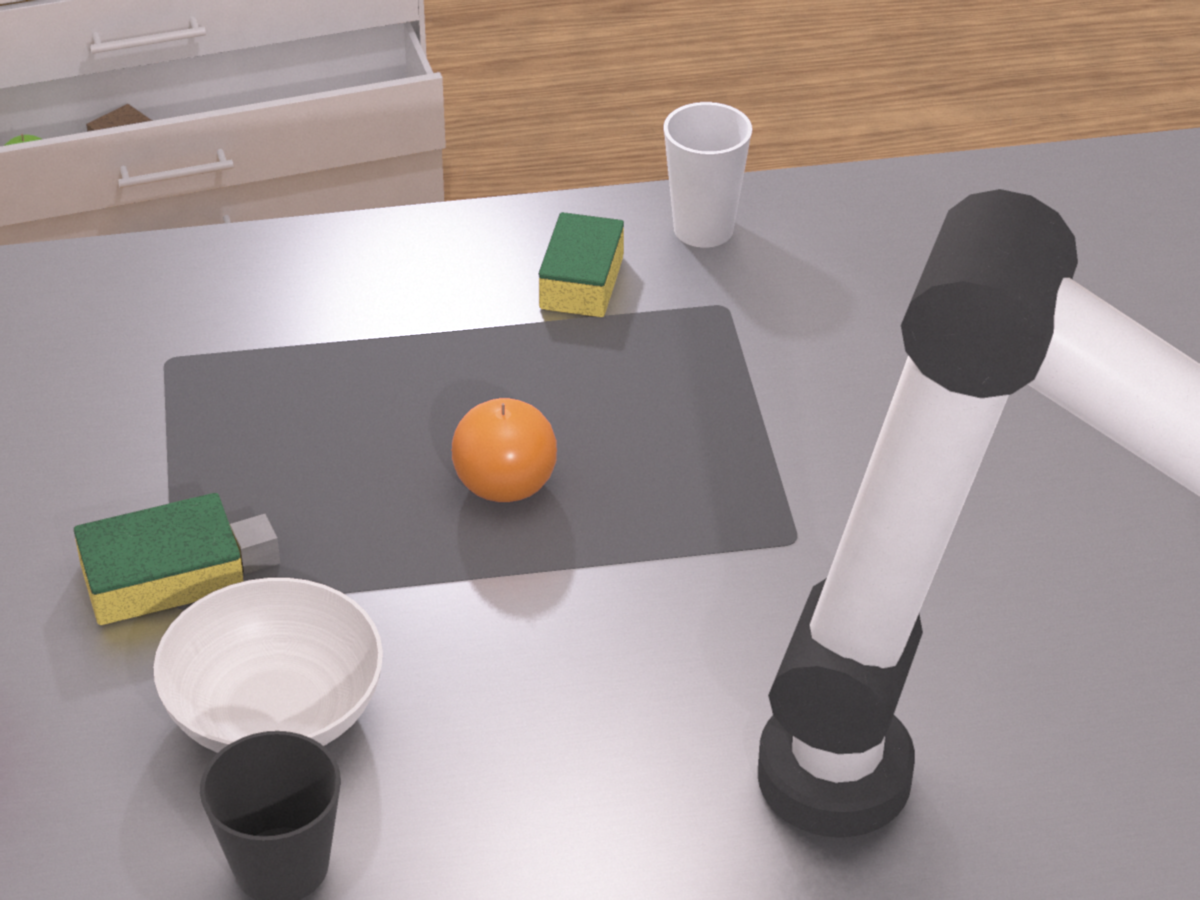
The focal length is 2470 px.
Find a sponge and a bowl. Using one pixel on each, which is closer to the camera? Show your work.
Sponge: pixel (581, 264), depth ≈ 205.0 cm
Bowl: pixel (268, 662), depth ≈ 177.0 cm
Comparison: 177.0 < 205.0
Closer: bowl
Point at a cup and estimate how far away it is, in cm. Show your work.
Location: (706, 170)
Edge pixels: (708, 103), (708, 246)
Span in the image = 246 - 103 = 143 px
True span ≈ 12.2 cm
Depth = focal length × true span / span in the image = 2470 × 12.2 / 143 = 210.7 cm
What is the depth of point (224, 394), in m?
1.988
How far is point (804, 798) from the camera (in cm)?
164.5
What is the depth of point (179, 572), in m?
1.792
